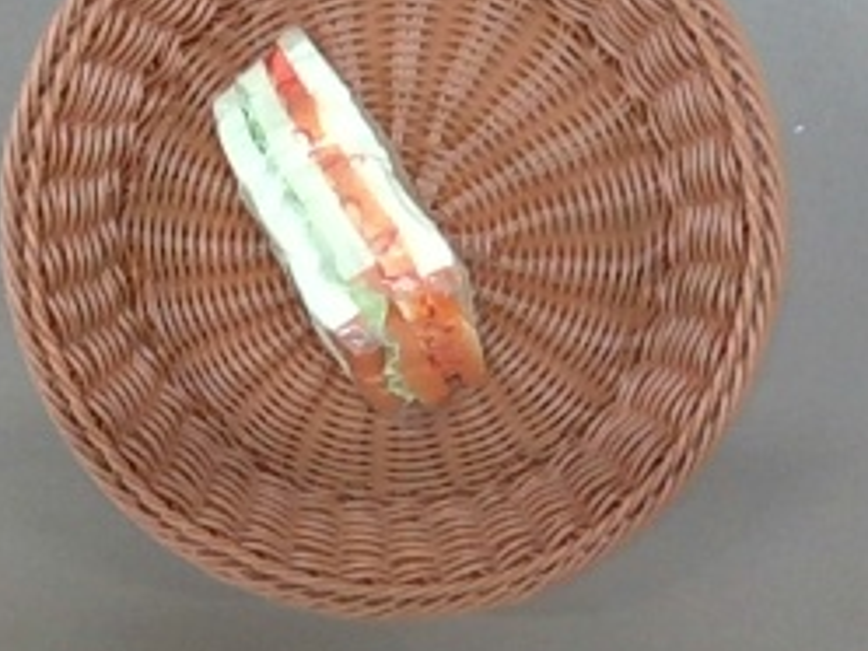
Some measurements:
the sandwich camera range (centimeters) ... 45.7
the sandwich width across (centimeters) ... 4.9
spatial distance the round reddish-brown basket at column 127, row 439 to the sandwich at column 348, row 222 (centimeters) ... 14.4
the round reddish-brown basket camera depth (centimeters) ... 54.2
